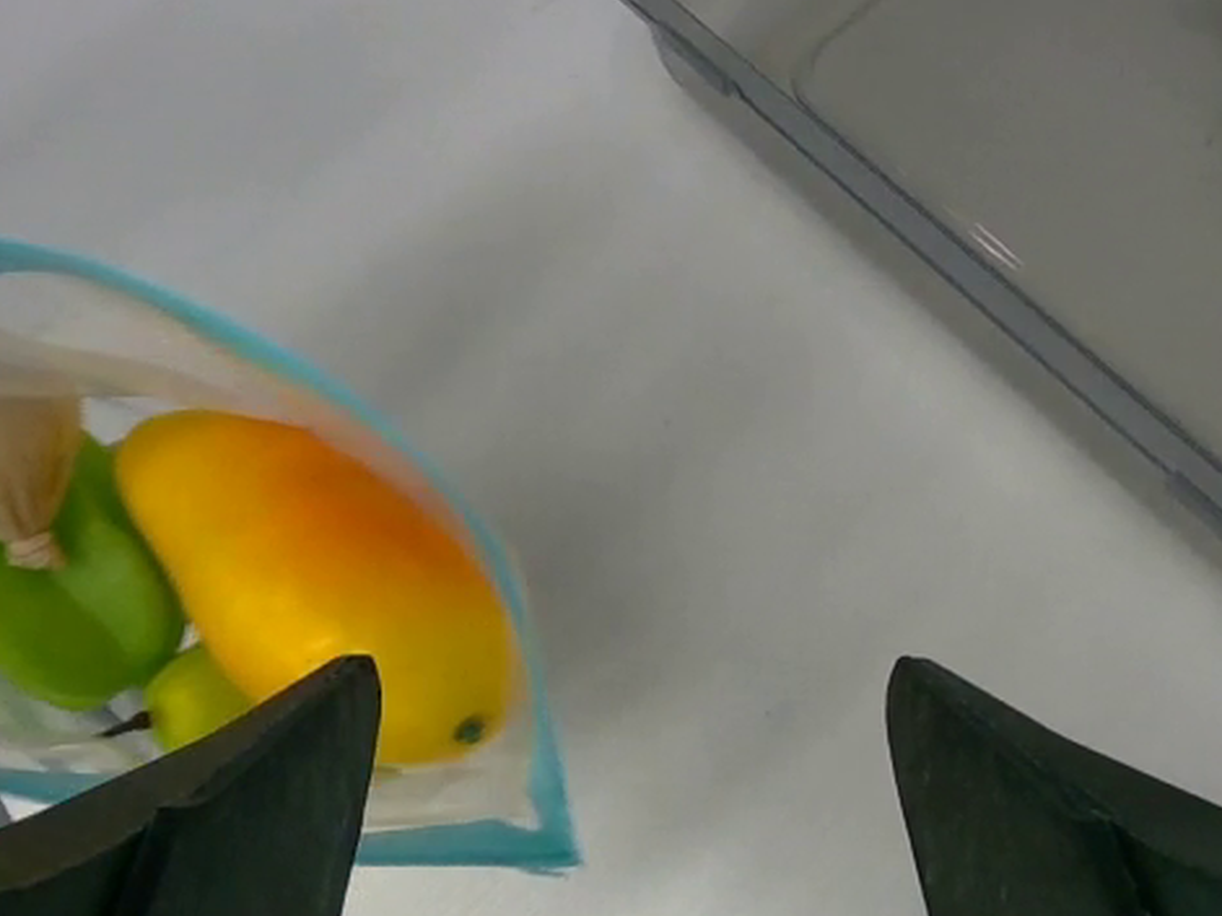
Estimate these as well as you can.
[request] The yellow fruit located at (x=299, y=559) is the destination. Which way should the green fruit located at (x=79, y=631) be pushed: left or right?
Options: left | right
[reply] right
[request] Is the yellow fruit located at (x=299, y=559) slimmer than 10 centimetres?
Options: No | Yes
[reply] Yes
